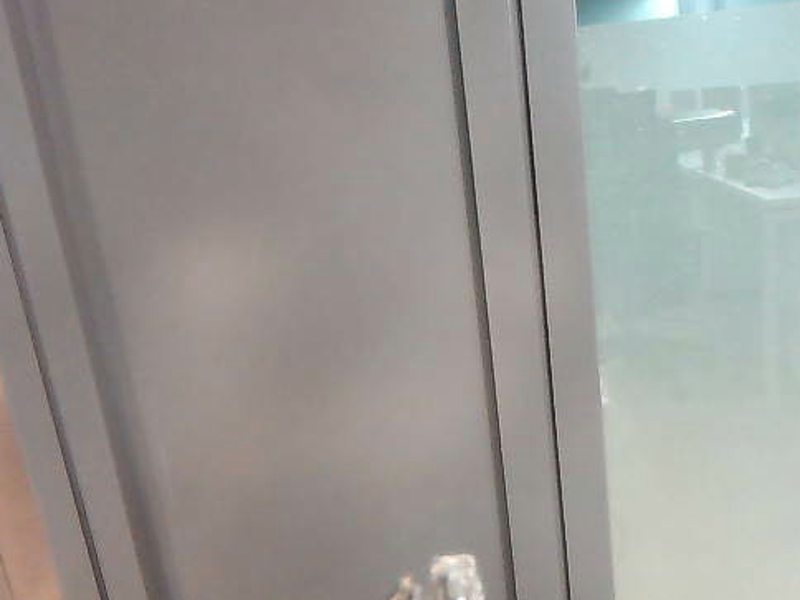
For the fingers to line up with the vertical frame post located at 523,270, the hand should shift 0.6in to the right.
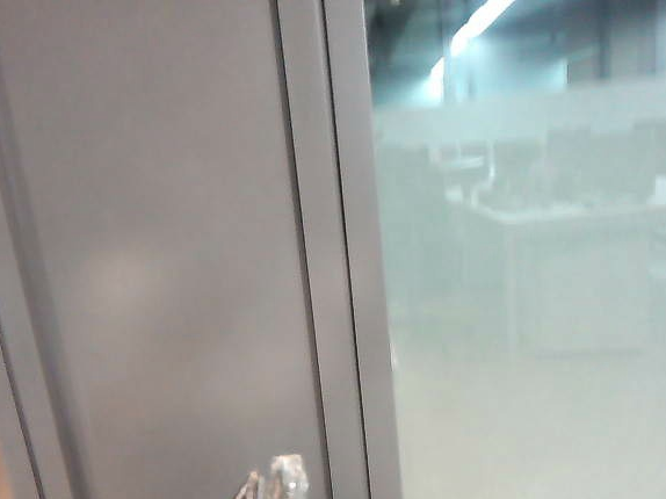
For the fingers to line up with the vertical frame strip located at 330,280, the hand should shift 0.5in to the right.
